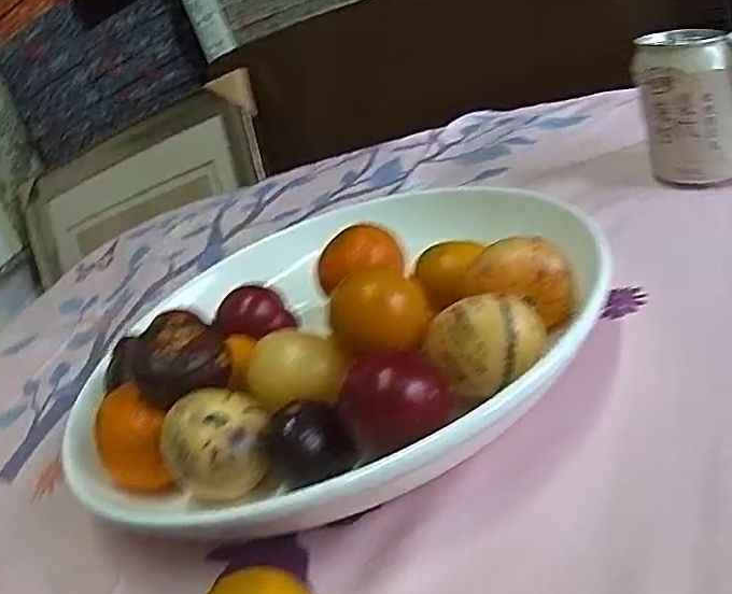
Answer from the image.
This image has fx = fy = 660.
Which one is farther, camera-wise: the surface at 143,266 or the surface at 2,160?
the surface at 2,160
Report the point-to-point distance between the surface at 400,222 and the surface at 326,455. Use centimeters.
19.6 centimeters
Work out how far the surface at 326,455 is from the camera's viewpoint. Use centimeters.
22.1 centimeters
